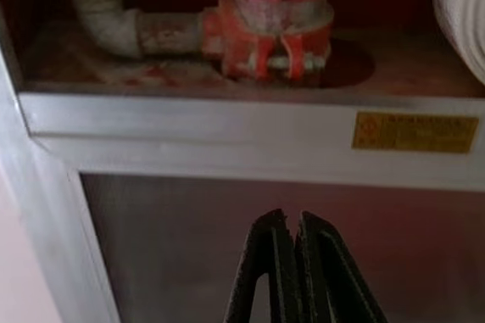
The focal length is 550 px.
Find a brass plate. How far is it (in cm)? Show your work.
Location: (414, 132)
Edges: (354, 129), (474, 135)
Size in the image = sqrt((474 - 354)^2 + (135 - 129)^2) = 120 px
Physical size: about 9.2 cm
Distance from the camera = focal length * physical size / size in the image = 550 * 9.2 / 120 = 42.2 cm
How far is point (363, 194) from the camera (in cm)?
47.8
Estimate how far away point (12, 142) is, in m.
0.47
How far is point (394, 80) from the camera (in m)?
0.46
